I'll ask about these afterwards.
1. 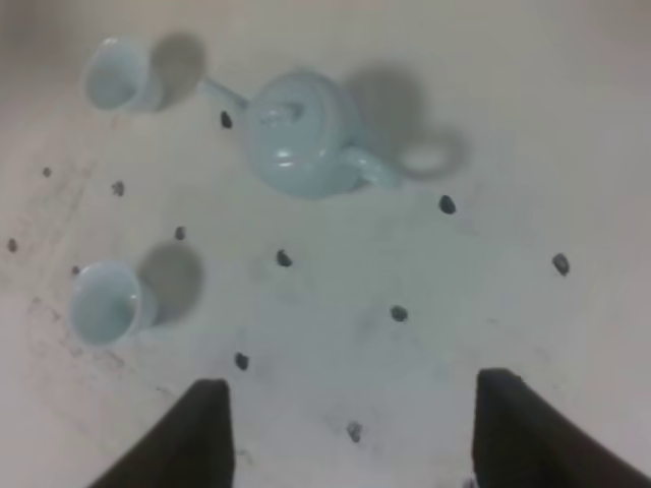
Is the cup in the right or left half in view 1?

left

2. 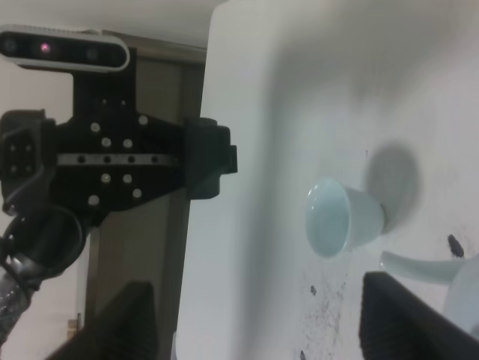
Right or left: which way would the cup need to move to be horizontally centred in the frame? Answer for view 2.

left

